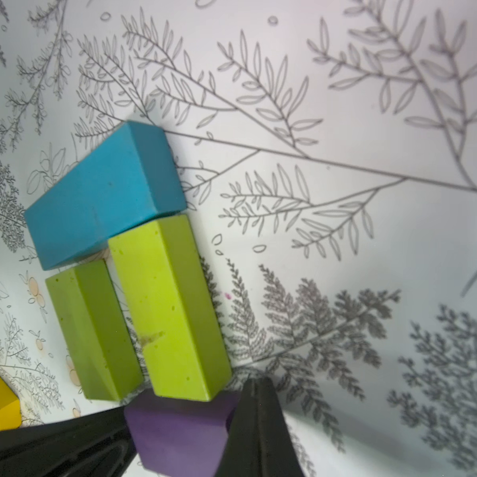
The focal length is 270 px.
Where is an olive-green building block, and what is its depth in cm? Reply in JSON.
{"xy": [153, 252], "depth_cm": 8.8}
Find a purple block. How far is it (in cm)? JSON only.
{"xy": [180, 431], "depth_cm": 10.0}
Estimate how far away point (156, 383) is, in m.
0.10
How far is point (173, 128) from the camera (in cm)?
9.4
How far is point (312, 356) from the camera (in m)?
0.09
